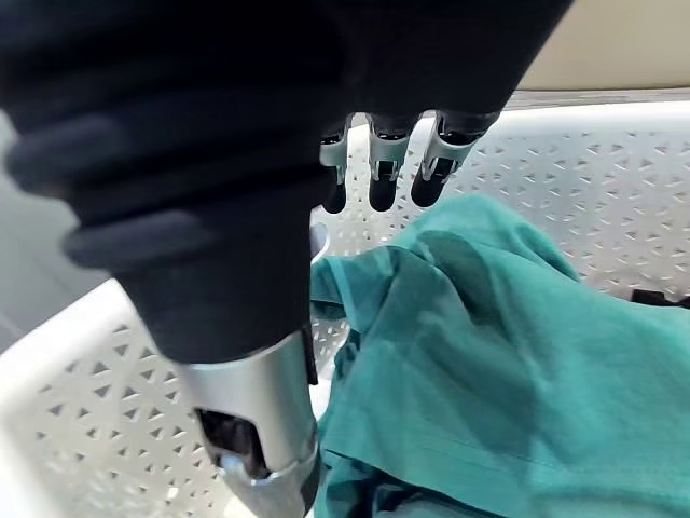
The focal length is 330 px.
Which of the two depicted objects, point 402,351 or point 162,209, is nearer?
point 162,209

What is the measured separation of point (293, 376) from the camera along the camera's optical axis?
0.066m

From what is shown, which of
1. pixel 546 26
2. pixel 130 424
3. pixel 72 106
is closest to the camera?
pixel 72 106

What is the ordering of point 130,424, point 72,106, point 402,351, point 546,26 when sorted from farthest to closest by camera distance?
point 402,351
point 130,424
point 546,26
point 72,106

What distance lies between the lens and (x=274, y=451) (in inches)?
2.69

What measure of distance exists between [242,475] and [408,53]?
91mm

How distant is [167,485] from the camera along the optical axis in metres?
0.119

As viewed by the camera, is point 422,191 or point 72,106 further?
point 422,191

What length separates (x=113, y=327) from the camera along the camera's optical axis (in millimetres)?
101

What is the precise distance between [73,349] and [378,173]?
13.3 cm

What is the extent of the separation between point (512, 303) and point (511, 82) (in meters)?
0.106

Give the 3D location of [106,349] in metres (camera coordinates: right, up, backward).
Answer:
(-0.071, -0.024, -0.100)

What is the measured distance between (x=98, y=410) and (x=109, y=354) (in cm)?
1.7

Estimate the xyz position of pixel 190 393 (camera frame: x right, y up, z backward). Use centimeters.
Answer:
(-2.8, -2.3, -6.2)

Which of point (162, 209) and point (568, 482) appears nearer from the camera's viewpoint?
point (162, 209)

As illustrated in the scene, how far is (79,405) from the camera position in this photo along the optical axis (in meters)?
0.096

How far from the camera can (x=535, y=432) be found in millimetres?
121

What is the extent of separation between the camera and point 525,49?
0.066m

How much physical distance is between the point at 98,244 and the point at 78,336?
0.068 meters

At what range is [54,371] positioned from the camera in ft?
0.296

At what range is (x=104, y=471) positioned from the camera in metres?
0.102

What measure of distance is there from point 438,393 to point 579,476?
5.3cm

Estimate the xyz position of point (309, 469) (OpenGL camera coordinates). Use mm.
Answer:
(-6, -48, -78)
